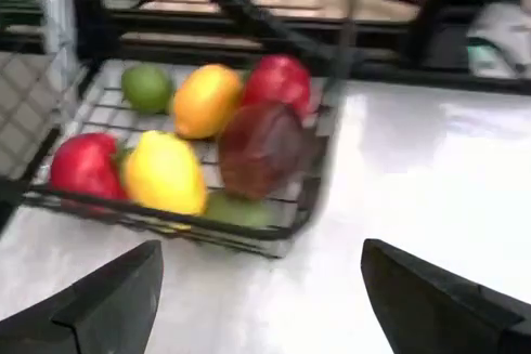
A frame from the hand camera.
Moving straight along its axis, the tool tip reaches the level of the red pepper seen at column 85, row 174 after 14 cm.
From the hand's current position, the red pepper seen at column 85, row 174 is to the left.
